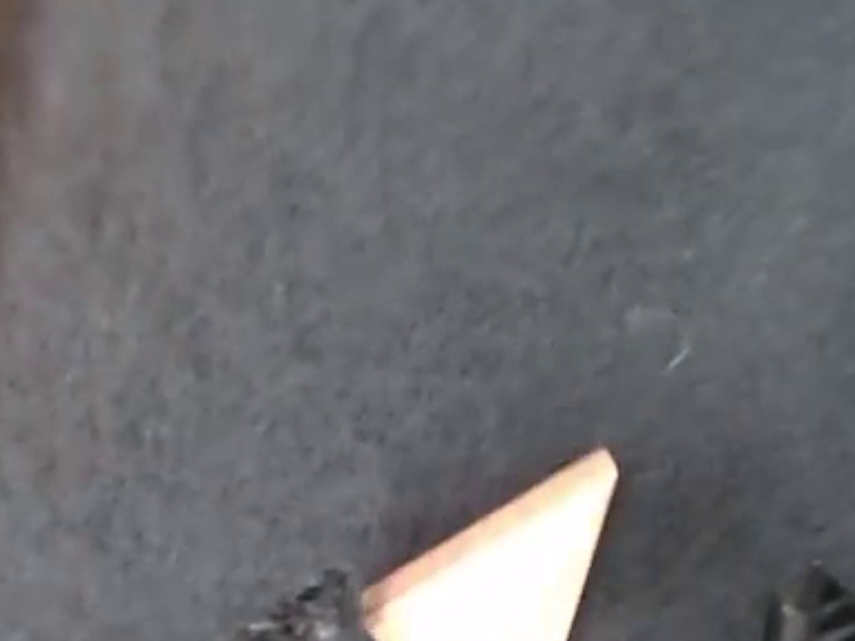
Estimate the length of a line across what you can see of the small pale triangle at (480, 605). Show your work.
Actual size ≈ 2.3 cm
Opposite edges: (386, 575), (569, 634)
Size in the image = √((569 - 386)² + (634 - 575)²) = 192 px
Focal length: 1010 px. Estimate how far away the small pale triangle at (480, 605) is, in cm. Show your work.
Distance from the camera = focal length × actual size / size in the image = 1010 × 2.3 / 192 = 12.1 cm
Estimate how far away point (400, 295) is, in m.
0.112
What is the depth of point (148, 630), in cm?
12.9
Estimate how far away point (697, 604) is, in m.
0.128
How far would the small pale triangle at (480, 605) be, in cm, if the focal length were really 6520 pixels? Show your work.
Distance from the camera = focal length × actual size / size in the image = 6520 × 2.3 / 192 = 78.1 cm
